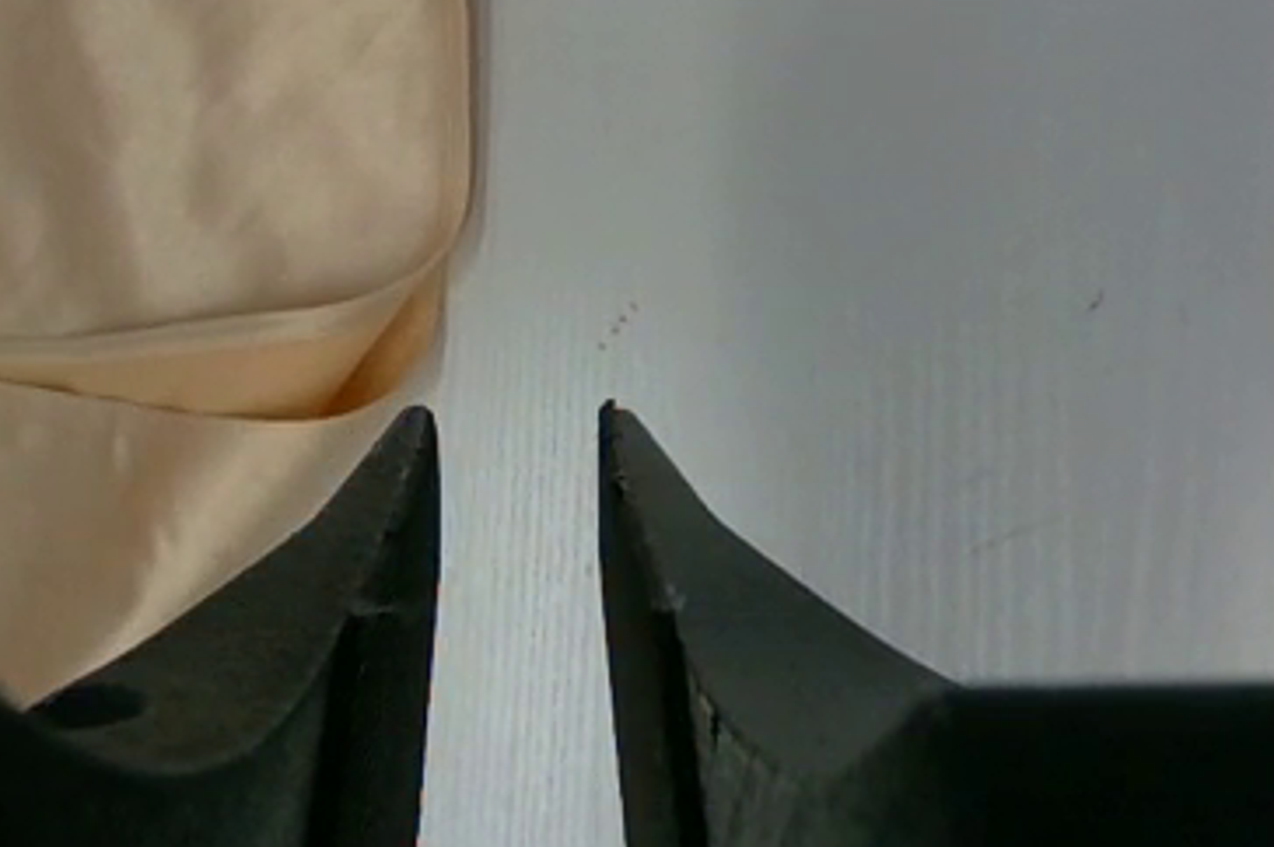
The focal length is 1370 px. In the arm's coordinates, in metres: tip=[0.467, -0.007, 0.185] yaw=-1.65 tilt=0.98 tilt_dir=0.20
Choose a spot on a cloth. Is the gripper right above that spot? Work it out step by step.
Cloth: pixel (36, 162)
Going straight down, the gripper lands at: (817, 367)
Error right in the picture ≈ -0.222 m
Error up in the picture ≈ 0.057 m
Picture right, in the arm's axes = (cos(yaw), sin(yaw)) = (cos(-1.65), sin(-1.65)) = (-0.079, -0.997)
Picture up, in the arm's axes = (-sin(yaw), cos(yaw)) = (0.997, -0.079)
Move = error right · picture right + error up · picture up = -0.222 · (-0.079, -0.997) + 0.057 · (0.997, -0.079) = (0.074, 0.217) m
Target = tip + move = (0.467, -0.007) + (0.074, 0.217) = (0.541, 0.210) m
Distance to move = √(0.074² + 0.217²) = 0.229 m
Lined up (within 0.02 m)? 0.229 ≥ 0.02, so no
